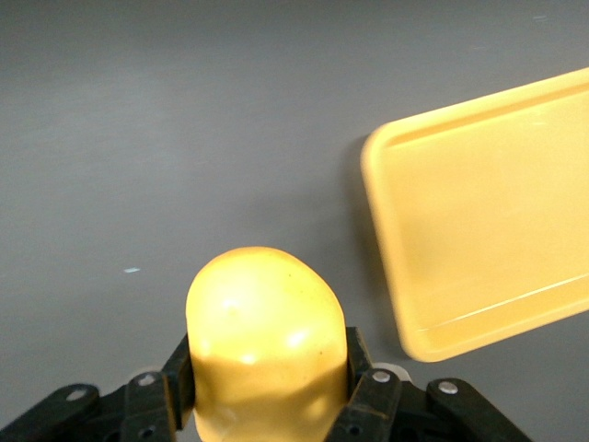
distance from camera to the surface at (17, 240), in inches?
13.0 in
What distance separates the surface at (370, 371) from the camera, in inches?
4.6 in
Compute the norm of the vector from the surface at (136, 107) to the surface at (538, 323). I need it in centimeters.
46.9 cm
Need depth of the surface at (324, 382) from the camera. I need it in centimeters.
13.0 cm
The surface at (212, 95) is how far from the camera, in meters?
0.331 m
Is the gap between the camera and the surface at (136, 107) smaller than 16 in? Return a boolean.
True
